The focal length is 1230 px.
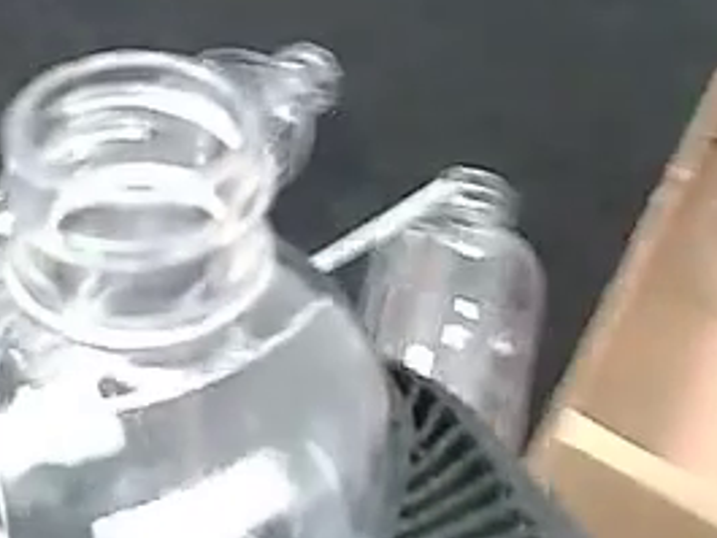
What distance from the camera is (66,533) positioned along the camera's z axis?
4.30 inches

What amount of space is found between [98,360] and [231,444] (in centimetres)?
1.4

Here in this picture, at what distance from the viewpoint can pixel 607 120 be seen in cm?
36.4

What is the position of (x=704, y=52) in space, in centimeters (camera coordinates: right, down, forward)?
(10.1, -6.5, 38.5)

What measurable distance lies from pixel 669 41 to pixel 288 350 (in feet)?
0.985

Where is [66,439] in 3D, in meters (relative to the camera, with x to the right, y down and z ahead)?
(-0.025, 0.015, 0.107)

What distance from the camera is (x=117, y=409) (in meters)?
0.106

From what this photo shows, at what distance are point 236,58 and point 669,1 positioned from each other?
0.137 metres

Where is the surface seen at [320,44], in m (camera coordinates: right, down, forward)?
(-0.011, -0.066, 0.364)

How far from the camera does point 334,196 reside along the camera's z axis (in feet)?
1.102

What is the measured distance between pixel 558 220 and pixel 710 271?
0.130ft

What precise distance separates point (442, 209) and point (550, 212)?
0.044 metres

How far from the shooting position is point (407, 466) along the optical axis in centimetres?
11.4

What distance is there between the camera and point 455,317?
294mm

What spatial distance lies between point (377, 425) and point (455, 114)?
0.819ft

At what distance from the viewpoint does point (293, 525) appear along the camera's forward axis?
112 mm

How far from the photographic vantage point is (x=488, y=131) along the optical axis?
0.355 m

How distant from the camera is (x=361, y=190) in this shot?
0.338m
